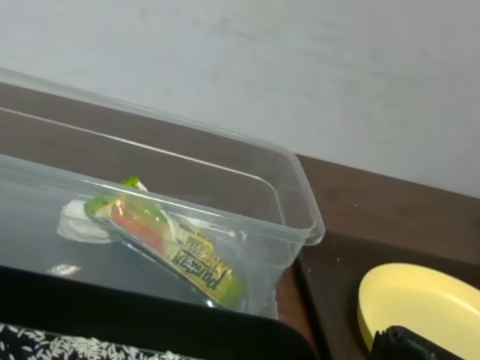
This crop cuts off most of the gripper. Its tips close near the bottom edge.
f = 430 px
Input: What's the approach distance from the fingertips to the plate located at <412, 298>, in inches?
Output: 10 inches
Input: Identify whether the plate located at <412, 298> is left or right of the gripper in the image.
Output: Right
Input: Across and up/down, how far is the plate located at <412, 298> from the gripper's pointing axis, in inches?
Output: Right 8 inches; down 7 inches
